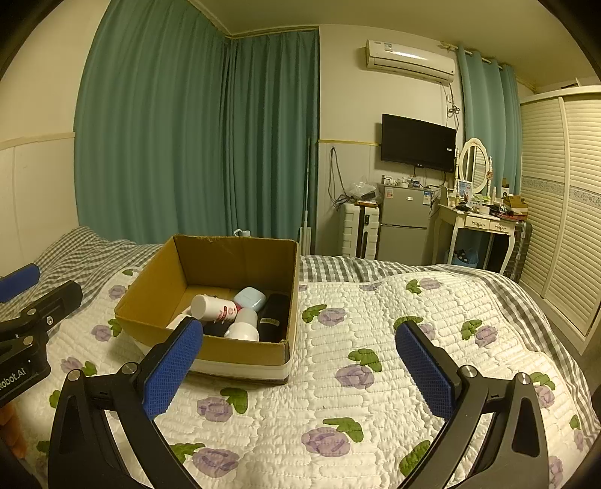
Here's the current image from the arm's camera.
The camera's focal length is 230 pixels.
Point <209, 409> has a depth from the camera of 0.22 m.
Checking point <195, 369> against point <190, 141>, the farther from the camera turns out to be point <190, 141>.
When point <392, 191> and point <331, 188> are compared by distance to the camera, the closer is point <392, 191>.
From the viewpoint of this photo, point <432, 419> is 0.18 m away.
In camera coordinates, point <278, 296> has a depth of 0.38 m.
